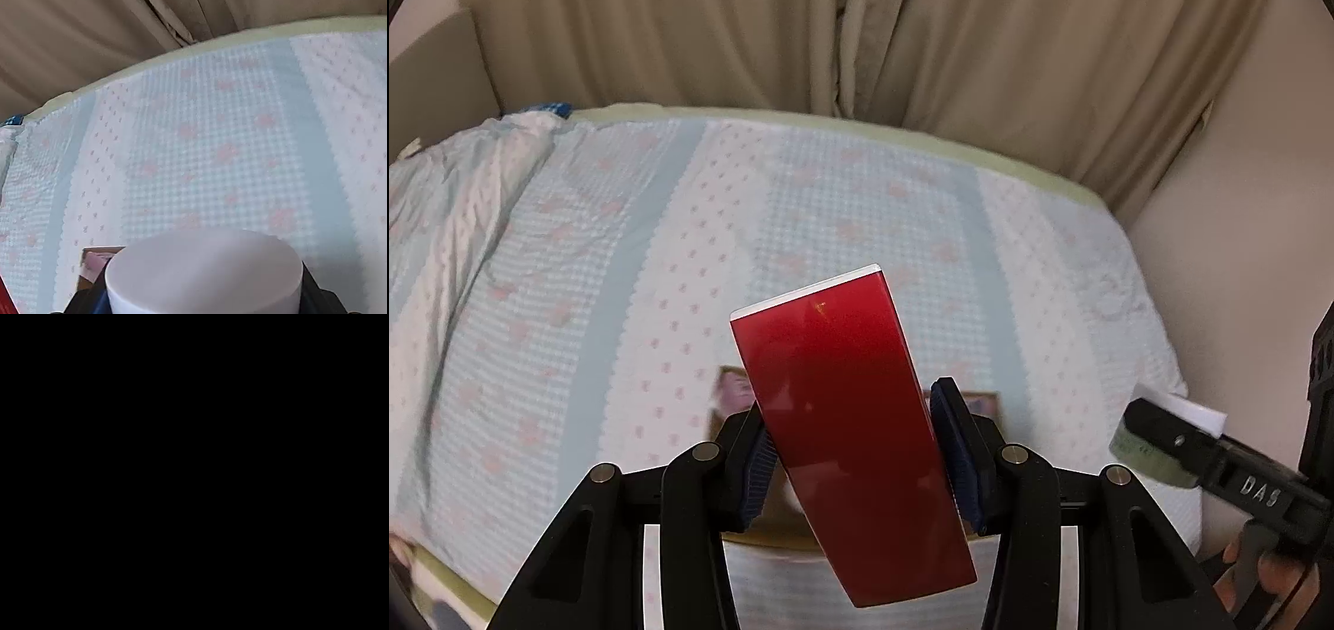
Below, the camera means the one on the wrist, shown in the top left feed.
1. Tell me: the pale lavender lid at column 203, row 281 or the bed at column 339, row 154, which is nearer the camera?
the pale lavender lid
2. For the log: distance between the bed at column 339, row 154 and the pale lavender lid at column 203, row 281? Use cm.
44.7 cm
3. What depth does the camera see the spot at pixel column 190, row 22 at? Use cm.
83.4 cm
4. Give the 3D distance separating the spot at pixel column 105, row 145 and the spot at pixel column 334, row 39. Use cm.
63.4 cm
